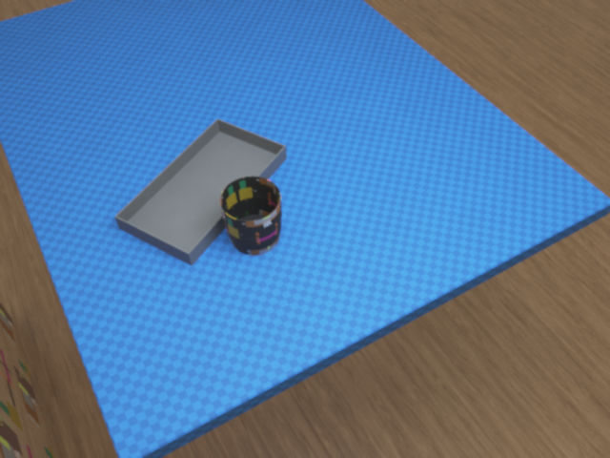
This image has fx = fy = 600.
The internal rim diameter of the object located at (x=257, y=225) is 7.8 centimetres.
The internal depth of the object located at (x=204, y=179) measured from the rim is 2.5 centimetres.
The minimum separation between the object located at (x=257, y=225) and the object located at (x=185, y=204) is 0.7 centimetres.
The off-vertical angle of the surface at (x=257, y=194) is 2 degrees.
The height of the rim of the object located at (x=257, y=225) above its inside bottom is 7.2 centimetres.
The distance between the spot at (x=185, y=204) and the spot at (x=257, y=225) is 16.7 centimetres.
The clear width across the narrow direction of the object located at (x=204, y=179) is 12.7 centimetres.
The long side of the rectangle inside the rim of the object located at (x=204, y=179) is 23.8 centimetres.
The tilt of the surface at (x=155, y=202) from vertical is 89 degrees.
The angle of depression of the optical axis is 50 degrees.
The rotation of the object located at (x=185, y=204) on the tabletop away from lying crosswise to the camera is 59 degrees.
